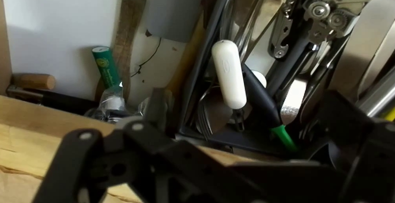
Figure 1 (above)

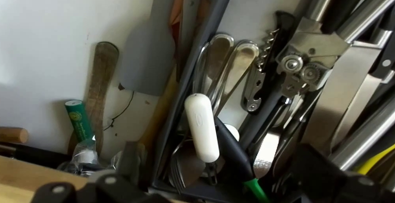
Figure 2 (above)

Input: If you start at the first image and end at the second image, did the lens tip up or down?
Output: up
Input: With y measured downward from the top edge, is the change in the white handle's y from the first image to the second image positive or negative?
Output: positive
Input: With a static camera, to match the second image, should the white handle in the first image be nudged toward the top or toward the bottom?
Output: toward the bottom
